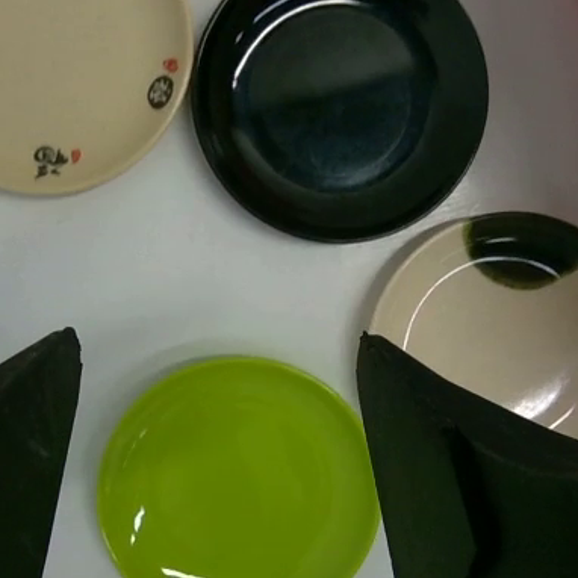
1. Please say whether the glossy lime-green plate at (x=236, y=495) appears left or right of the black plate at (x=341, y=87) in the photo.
Left
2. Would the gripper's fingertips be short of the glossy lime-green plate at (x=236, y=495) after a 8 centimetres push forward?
No
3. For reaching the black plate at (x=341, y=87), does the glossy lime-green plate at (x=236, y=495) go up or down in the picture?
Up
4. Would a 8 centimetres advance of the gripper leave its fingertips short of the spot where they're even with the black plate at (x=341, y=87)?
Yes
